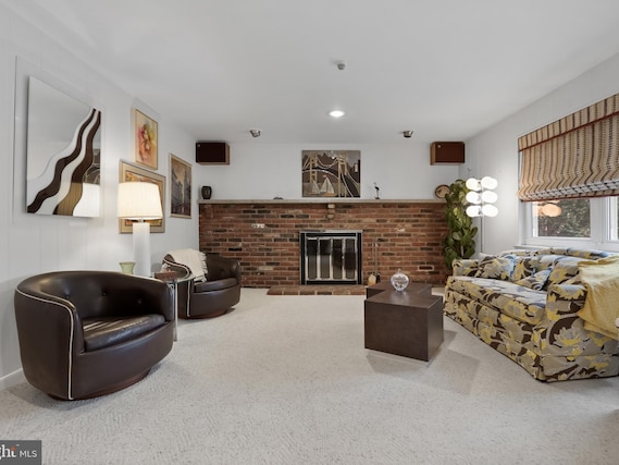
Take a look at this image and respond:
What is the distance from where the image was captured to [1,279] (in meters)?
2.08

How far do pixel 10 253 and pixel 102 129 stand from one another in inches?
54.6

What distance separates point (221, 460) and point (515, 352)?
7.07 ft

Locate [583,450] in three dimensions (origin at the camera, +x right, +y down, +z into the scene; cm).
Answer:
(126, 100, 147)

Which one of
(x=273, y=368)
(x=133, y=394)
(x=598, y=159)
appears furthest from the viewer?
(x=598, y=159)

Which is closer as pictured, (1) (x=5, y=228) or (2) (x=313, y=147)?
(1) (x=5, y=228)

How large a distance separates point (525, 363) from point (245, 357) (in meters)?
2.06

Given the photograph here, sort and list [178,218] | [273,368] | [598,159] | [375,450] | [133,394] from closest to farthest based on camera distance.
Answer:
[375,450] → [133,394] → [273,368] → [598,159] → [178,218]

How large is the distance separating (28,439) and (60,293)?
36.0 inches

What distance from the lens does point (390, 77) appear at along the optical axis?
3.11 meters

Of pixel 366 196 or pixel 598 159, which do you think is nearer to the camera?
pixel 598 159

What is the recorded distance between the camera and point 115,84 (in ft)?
10.5

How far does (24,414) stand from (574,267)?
3.79 m

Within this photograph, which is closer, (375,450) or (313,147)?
(375,450)

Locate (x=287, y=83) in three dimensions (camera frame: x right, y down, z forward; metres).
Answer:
(-0.22, -1.48, 3.24)

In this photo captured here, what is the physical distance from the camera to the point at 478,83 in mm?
3206

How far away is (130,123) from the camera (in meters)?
3.45

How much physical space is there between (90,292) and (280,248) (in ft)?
11.1

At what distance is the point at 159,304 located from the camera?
236cm

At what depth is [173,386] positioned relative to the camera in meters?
2.11

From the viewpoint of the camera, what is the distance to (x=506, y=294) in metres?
2.62

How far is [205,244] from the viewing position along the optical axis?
5.58 metres

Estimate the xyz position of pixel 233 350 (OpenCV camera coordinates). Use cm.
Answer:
(-64, 98, 273)
